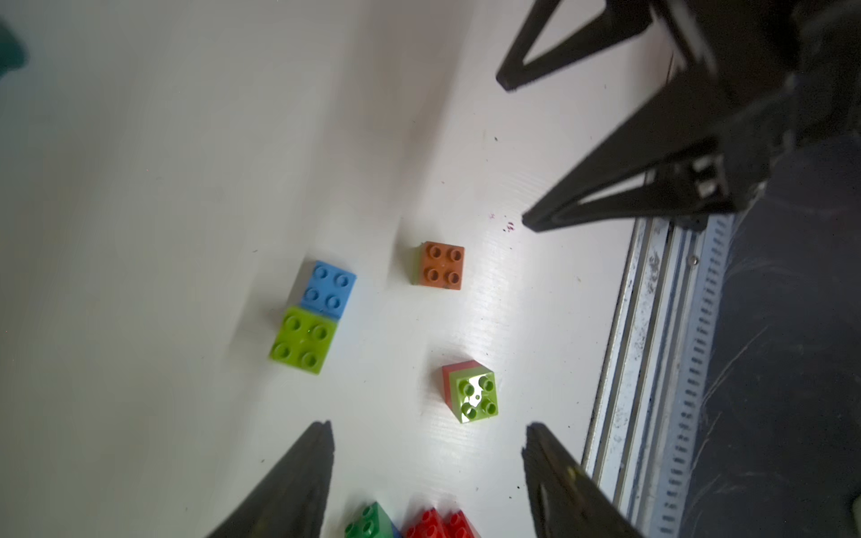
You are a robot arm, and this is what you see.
Operator: 5 cm of clearance, enough for the green brick at (x=303, y=340)? (Y/N)
Robot: Y
Operator: Before I do anything, I need to know how wide the orange brick at (x=441, y=258) is. Roughly is fine.
Robot: around 4 cm
Operator: From the green brick at (x=303, y=340), how far is the orange brick at (x=441, y=258)? Roughly is fine.
Robot: around 12 cm
